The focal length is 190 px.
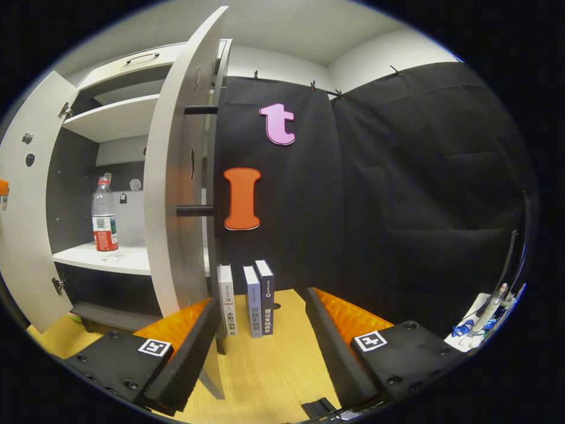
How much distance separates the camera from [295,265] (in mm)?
980

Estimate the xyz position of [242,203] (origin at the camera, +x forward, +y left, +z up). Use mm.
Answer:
(883, 192, 47)

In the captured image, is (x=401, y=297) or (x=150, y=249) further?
(x=401, y=297)

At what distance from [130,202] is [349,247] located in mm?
1092

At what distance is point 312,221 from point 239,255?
1.395ft

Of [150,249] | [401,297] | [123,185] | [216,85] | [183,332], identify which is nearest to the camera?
[183,332]

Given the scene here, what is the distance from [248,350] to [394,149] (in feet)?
3.66

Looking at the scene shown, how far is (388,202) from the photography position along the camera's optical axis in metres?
0.81

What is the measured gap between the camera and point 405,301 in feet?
2.21

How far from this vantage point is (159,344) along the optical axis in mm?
53

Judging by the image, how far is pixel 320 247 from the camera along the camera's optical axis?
1014 millimetres

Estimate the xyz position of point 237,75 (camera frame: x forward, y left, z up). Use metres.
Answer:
(0.871, 0.241, 0.987)

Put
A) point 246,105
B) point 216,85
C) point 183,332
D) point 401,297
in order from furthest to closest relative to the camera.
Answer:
point 246,105 > point 401,297 > point 216,85 > point 183,332

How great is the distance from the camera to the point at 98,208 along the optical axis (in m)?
0.28

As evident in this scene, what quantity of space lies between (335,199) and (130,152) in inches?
40.43

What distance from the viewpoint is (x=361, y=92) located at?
0.84 metres

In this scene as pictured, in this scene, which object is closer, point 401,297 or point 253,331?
point 253,331

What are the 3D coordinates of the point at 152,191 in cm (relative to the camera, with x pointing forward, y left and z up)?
(9.5, 8.0, 1.5)

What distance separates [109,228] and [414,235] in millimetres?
1077

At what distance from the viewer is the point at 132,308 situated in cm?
39.2

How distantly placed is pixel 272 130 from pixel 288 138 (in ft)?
0.33

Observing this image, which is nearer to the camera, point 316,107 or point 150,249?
point 150,249

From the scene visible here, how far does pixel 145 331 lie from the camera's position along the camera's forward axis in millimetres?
64
